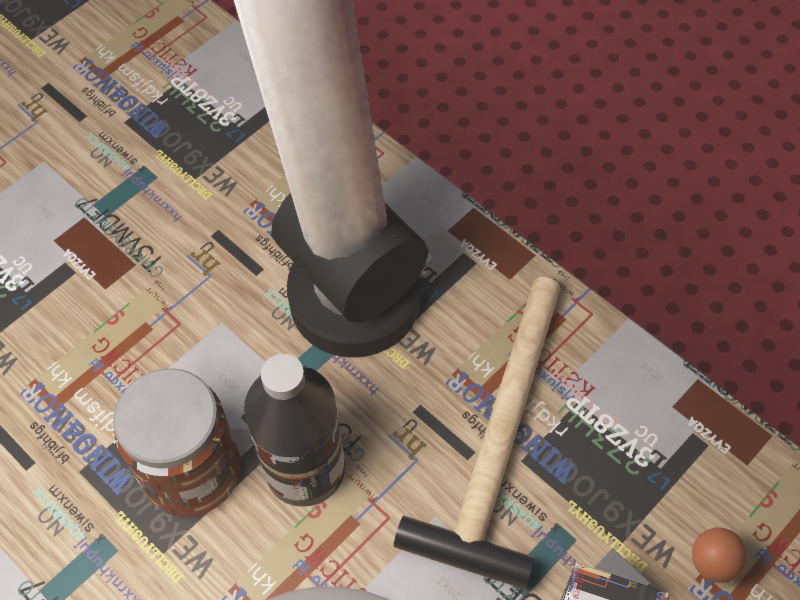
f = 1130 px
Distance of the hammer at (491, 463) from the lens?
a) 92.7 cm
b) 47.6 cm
a
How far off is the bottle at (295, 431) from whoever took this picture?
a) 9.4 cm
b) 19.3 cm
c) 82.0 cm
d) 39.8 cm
c
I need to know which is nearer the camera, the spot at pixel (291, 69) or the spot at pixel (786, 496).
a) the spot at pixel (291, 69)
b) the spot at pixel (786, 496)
a
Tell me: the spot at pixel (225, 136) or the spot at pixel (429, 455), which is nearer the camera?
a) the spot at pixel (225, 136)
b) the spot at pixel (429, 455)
b
